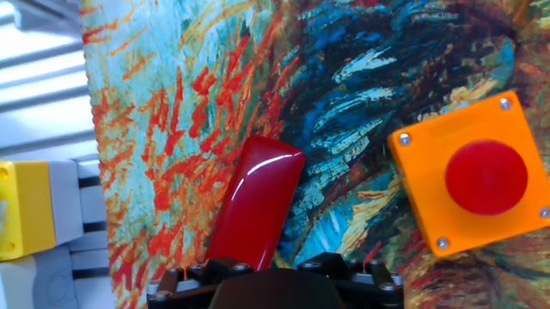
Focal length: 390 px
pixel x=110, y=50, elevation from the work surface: 0 millimetres
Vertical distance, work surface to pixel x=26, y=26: 0 millimetres
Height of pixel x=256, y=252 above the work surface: 34 millimetres
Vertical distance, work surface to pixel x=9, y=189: 67 millimetres
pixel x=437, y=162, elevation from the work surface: 64 millimetres
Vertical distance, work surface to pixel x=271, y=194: 31 millimetres
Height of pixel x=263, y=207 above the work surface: 33 millimetres
